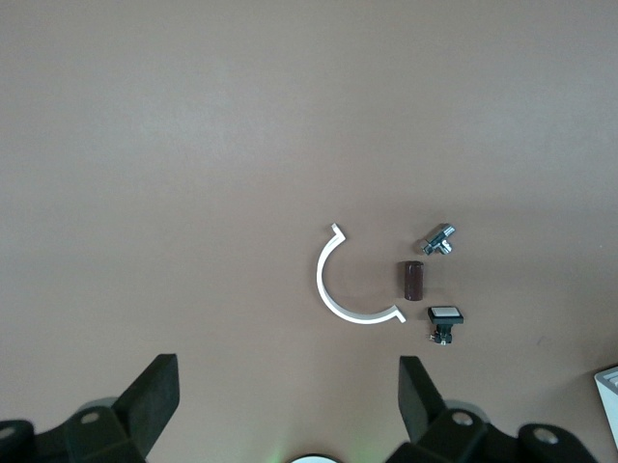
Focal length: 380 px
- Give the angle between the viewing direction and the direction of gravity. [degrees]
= 11
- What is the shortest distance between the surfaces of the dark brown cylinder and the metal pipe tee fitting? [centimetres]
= 1.5
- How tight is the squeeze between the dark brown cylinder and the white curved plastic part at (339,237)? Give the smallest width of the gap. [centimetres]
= 2.1
